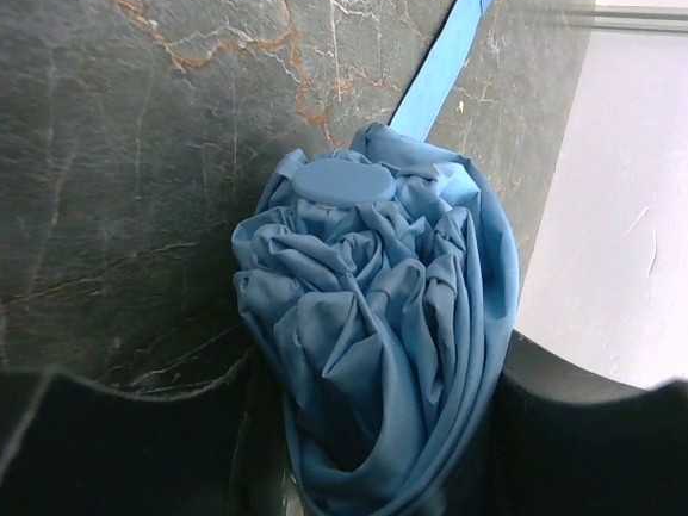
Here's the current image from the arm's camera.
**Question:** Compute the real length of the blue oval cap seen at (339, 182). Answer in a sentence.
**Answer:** From one end to the other, the blue oval cap seen at (339, 182) is roughly 22 millimetres.

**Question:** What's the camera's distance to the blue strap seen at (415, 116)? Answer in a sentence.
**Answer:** The blue strap seen at (415, 116) has a depth from the camera of 202 millimetres.

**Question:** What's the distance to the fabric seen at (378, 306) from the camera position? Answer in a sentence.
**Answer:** In this image, the depth of the fabric seen at (378, 306) is roughly 86 millimetres.

